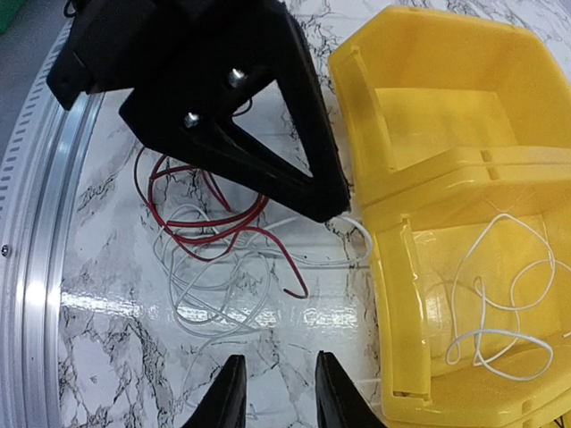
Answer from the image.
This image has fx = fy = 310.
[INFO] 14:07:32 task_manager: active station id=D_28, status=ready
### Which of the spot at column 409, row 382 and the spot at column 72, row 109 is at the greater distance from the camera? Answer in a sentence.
That would be the spot at column 72, row 109.

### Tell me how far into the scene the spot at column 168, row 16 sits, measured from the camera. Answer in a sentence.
I'd estimate 2.5 inches.

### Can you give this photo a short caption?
Sorting cables by yellow bins

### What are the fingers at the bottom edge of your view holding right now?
Nothing, they look empty

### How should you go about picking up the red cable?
Grip it gently and lift slowly, so the white cable tangled with it isn't dragged along.

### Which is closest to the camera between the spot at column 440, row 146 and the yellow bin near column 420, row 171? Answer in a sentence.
The yellow bin near column 420, row 171 is closest.

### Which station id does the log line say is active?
D_28

